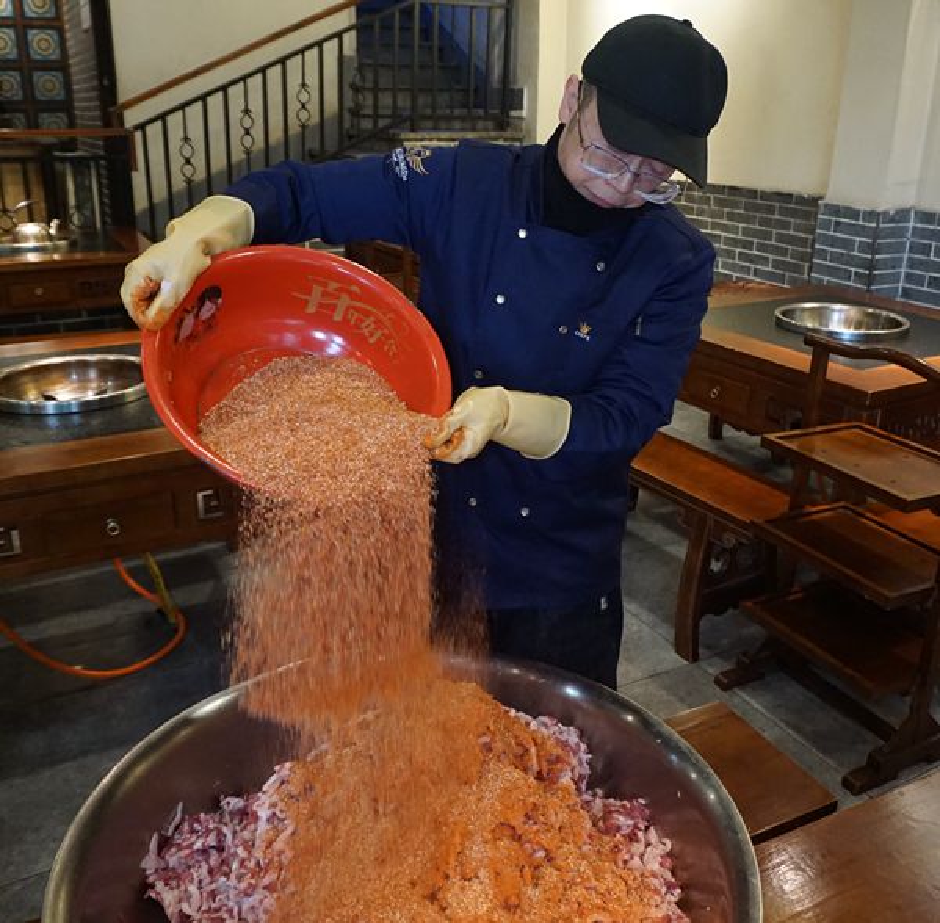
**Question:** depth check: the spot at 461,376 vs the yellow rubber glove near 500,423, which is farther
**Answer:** The spot at 461,376, by depth.

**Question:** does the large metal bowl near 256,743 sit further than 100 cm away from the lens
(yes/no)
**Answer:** yes

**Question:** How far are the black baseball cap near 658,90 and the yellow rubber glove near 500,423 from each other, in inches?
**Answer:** The distance is about 19.8 in.

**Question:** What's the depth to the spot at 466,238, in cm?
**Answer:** Roughly 229.9 cm from the viewpoint.

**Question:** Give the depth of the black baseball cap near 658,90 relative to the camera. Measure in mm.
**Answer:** Around 1976 mm.

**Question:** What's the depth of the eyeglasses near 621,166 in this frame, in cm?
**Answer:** The camera is 209.6 cm from the eyeglasses near 621,166.

